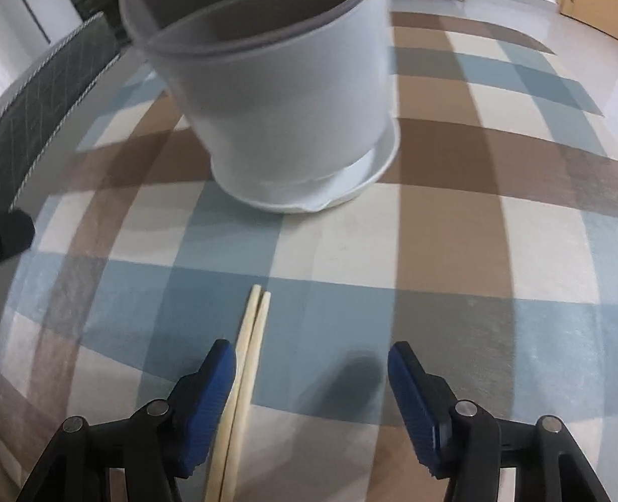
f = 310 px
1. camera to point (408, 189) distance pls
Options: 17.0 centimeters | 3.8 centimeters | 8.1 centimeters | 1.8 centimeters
17.0 centimeters
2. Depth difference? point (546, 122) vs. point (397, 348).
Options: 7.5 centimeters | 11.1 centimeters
7.5 centimeters
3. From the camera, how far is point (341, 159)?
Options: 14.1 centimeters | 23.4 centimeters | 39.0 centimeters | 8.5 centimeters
14.1 centimeters
